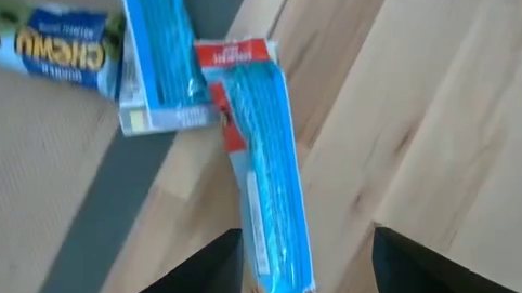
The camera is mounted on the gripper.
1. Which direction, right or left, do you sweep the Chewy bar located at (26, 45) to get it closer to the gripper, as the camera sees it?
right
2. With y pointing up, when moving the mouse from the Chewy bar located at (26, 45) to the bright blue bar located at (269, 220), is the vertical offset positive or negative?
negative
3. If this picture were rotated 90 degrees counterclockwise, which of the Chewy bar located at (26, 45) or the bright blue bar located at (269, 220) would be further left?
the Chewy bar
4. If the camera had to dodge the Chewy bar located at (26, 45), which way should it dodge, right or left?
right
